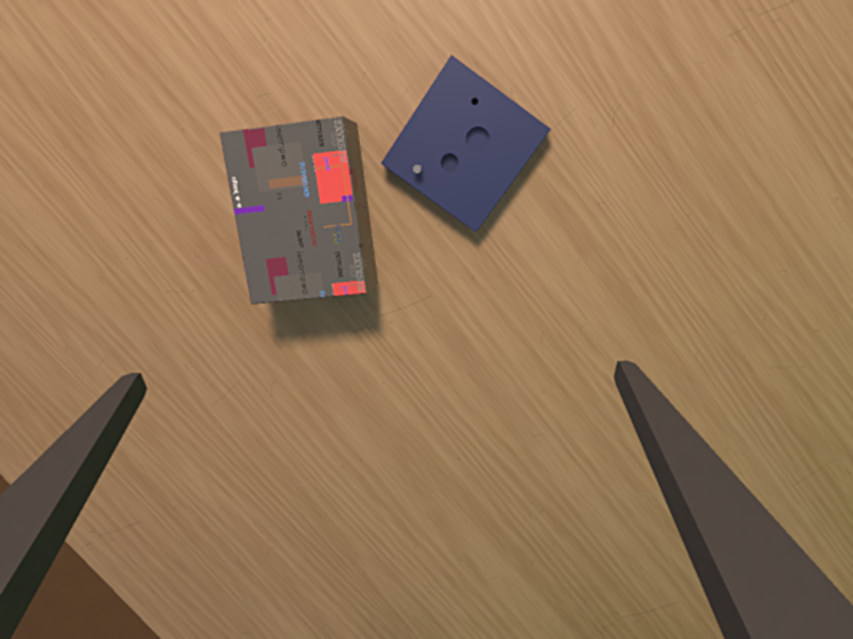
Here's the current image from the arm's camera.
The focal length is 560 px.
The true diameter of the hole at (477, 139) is 1.5 cm.
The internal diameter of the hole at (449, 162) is 1.1 cm.
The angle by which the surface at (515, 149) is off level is 0°.
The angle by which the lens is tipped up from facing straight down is 14°.
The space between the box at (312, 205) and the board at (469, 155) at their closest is 1.4 cm.
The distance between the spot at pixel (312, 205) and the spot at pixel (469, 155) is 10.3 cm.
